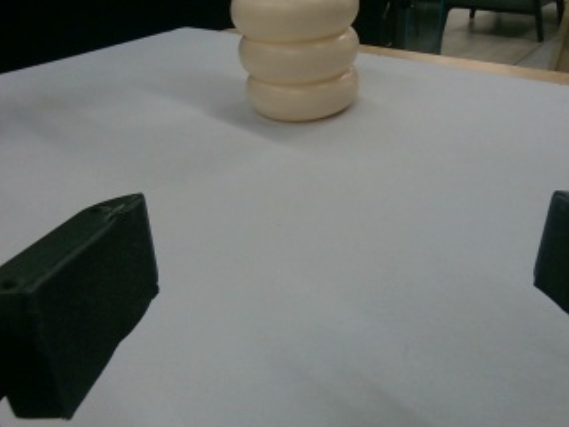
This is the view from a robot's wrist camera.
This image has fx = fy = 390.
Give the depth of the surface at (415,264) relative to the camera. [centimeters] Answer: 18.4 cm
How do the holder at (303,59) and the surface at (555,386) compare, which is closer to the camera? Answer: the surface at (555,386)
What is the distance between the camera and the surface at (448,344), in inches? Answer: 5.8 in
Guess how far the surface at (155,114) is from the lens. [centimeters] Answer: 38.4 cm
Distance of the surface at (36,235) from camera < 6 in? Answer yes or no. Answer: no
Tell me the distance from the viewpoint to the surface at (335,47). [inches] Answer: 11.8 in
